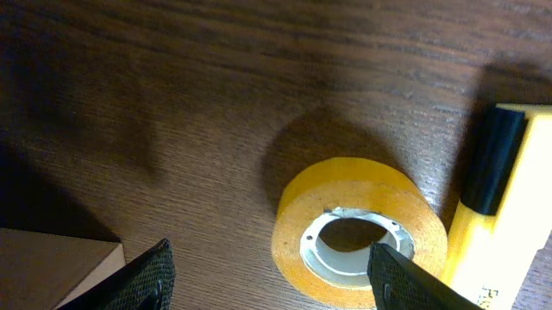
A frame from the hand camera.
What left-right and up-down translation of the end effector aligns it with the yellow highlighter near column 498, row 232, leaving depth alone?
Move 72 mm to the right and 11 mm up.

